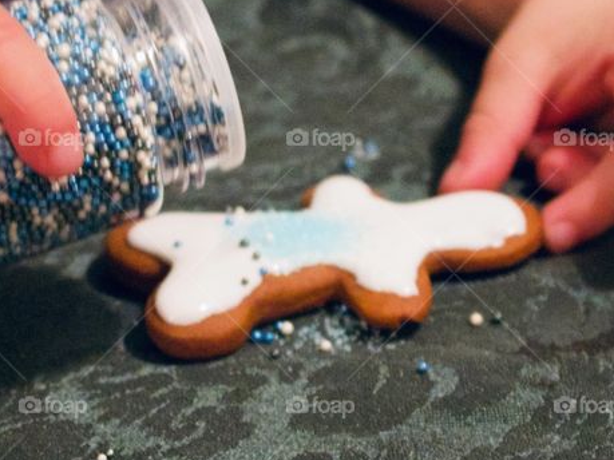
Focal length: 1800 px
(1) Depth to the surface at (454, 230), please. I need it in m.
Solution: 0.447 m.
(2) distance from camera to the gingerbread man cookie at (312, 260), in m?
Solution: 0.437 m.
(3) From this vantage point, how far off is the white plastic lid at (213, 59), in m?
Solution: 0.412 m.
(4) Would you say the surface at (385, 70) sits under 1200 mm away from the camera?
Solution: Yep.
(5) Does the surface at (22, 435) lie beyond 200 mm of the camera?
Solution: Yep.
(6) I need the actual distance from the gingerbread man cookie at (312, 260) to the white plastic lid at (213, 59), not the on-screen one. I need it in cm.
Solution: 5.8 cm.
